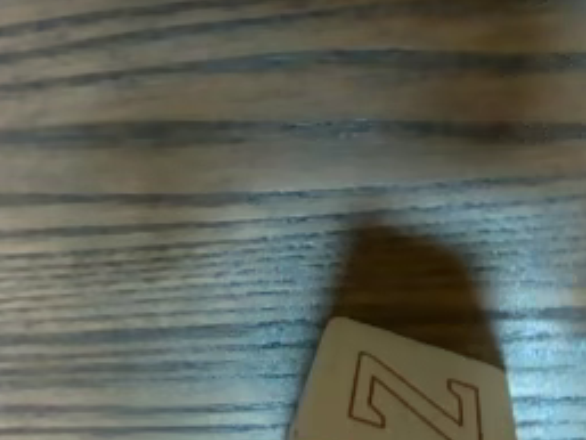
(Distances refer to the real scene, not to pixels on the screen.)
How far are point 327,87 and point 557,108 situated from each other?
31 mm

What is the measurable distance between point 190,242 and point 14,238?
28 mm

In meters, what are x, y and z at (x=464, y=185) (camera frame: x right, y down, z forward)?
(0.024, -0.005, 0.103)

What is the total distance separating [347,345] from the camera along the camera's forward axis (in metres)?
0.11

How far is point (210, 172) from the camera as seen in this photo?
0.358 ft

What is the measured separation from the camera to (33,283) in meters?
0.12

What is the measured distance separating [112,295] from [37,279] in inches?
0.49

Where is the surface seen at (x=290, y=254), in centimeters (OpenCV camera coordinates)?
(0.0, 0.5, 11.2)

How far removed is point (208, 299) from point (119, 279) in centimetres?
1.5

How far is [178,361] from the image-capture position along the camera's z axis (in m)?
0.12

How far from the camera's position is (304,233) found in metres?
0.11

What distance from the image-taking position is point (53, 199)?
116 millimetres

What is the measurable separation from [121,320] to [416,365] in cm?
4.8

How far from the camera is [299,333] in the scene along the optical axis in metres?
0.12

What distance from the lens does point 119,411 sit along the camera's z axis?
131 millimetres

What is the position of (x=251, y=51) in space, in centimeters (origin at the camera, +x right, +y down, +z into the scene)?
(-0.5, -2.3, 10.1)

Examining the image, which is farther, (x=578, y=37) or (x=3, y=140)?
(x=3, y=140)

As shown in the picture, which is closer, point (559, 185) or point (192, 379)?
point (559, 185)

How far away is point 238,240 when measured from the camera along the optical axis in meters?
0.11

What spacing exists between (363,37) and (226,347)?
2.15 inches
